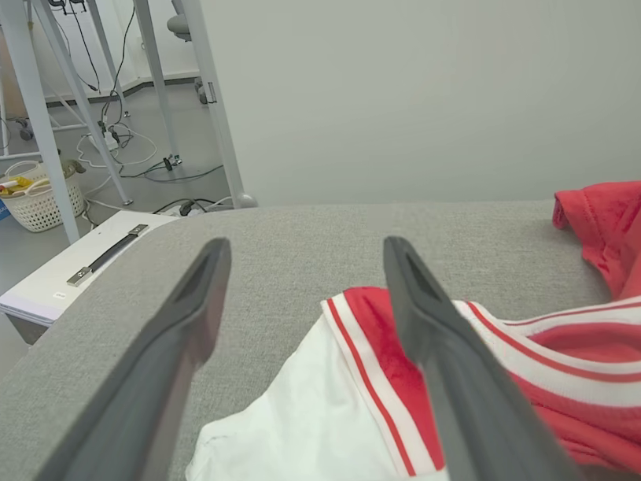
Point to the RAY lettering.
RAY lettering not found
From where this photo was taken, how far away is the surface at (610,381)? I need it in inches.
6.9
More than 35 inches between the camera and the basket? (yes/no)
yes
